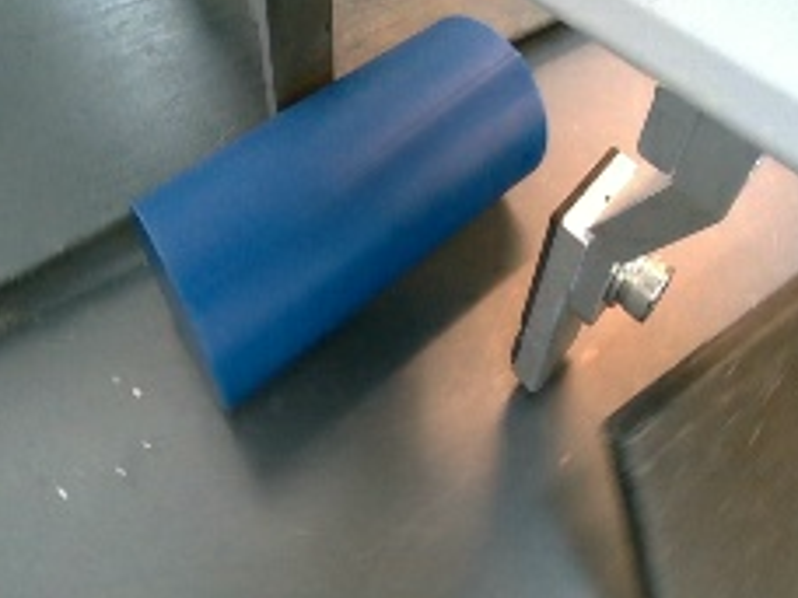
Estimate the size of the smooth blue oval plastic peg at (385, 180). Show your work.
Real size: about 9.8 cm
Edges: (176, 309), (533, 89)
Size in pixels = sqrt((533 - 176)^2 + (309 - 89)^2) = 419 px
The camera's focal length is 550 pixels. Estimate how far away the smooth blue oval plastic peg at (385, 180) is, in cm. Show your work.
Distance = focal length * real size / size in pixels = 550 * 9.8 / 419 = 12.9 cm
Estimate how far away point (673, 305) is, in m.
0.14
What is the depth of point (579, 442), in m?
0.13
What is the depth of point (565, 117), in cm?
19.1
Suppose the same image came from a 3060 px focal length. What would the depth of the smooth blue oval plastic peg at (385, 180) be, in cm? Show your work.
Distance = focal length * real size / size in pixels = 3060 * 9.8 / 419 = 71.6 cm
